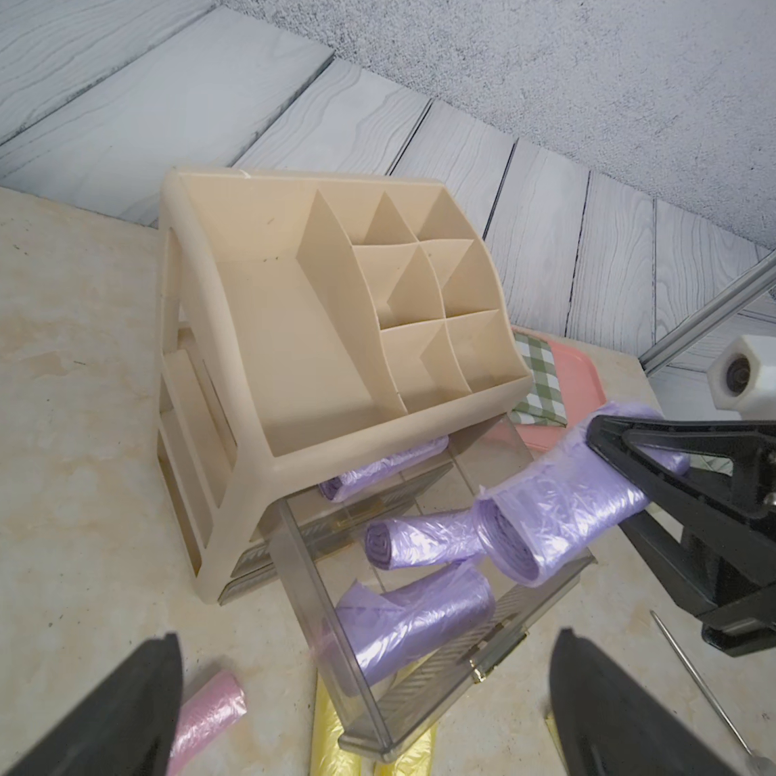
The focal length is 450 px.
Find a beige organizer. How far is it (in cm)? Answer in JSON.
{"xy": [339, 351], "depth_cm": 28.5}
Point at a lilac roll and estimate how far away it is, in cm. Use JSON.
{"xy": [402, 540], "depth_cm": 26.6}
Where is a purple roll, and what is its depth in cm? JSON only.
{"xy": [542, 515], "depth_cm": 20.1}
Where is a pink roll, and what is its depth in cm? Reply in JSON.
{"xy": [213, 710], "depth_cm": 33.6}
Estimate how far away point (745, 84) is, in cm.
53.5
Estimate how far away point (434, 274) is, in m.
0.317
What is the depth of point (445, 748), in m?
0.405
